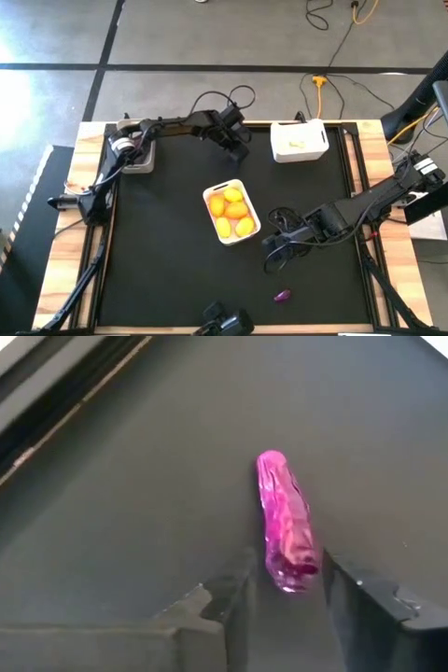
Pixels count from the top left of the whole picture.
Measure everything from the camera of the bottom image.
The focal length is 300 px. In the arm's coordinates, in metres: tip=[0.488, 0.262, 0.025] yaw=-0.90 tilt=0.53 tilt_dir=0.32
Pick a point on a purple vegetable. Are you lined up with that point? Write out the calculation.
Purple vegetable: at (286, 523)
Where the gripper would land: (290, 559)
Gap right in the picture ≈ -0.003 m
Gap up in the picture ≈ 0.012 m
Picture right, in the arm's axes = (cos(yaw), sin(yaw)) = (cos(-0.90), sin(-0.90)) = (0.622, -0.783)
Picture up, in the arm's axes = (-sin(yaw), cos(yaw)) = (0.783, 0.622)
Move = gap right * picture right + gap up * picture up = -0.003 * (0.622, -0.783) + 0.012 * (0.783, 0.622) = (0.008, 0.010) m
Goal = tip + move = (0.488, 0.262) + (0.008, 0.010) = (0.496, 0.272) m
Length of the move = sqrt(0.008^2 + 0.010^2) = 0.013 m
Lined up (within 0.02 m)? 0.013 < 0.02, so yes
